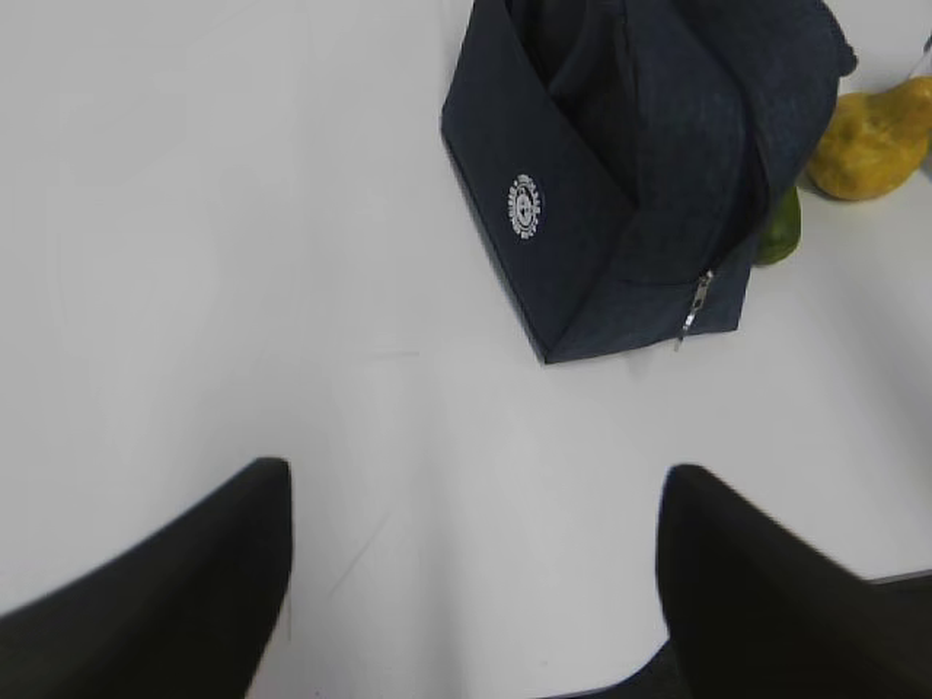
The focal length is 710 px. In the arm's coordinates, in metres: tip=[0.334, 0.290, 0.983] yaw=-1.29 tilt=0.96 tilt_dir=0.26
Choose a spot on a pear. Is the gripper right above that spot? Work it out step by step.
Pear: pixel (881, 139)
Going straight down, the gripper lands at: (463, 637)
Offset right in the image: about 0.161 m
Offset up in the image: about 0.179 m
Image right, in the arm's axes = (cos(yaw), sin(yaw)) = (cos(-1.29), sin(-1.29)) = (0.277, -0.961)
Image up, in the arm's axes = (-sin(yaw), cos(yaw)) = (0.961, 0.277)
Move = offset right * image right + offset up * image up = 0.161 * (0.277, -0.961) + 0.179 * (0.961, 0.277) = (0.217, -0.105) m
Target = tip + move = (0.334, 0.290) + (0.217, -0.105) = (0.551, 0.185) m
Distance to move = sqrt(0.217^2 + (-0.105)^2) = 0.241 m
Lined up (within 0.02 m)? 0.241 >= 0.02, so no
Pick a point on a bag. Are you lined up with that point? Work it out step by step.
Bag: pixel (641, 162)
Going straight down, the gripper lands at: (463, 637)
Offset right in the image: about 0.044 m
Offset up in the image: about 0.102 m
Image right, in the arm's axes = (cos(yaw), sin(yaw)) = (cos(-1.29), sin(-1.29)) = (0.277, -0.961)
Image up, in the arm's axes = (-sin(yaw), cos(yaw)) = (0.961, 0.277)
Move = offset right * image right + offset up * image up = 0.044 * (0.277, -0.961) + 0.102 * (0.961, 0.277) = (0.110, -0.014) m
Target = tip + move = (0.334, 0.290) + (0.110, -0.014) = (0.444, 0.276) m
Distance to move = sqrt(0.110^2 + (-0.014)^2) = 0.111 m
Lined up (within 0.02 m)? 0.111 >= 0.02, so no
